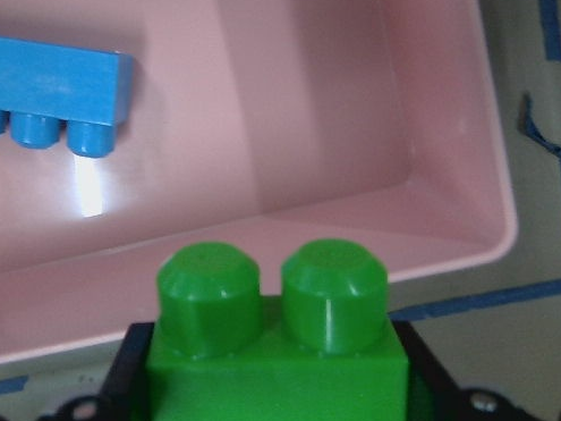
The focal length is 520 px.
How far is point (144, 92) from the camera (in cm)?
30.2
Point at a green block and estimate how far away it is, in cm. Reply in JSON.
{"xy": [311, 356], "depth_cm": 12.1}
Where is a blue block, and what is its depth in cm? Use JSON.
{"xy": [49, 84], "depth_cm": 26.9}
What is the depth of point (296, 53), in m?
0.29
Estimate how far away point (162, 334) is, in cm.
13.0
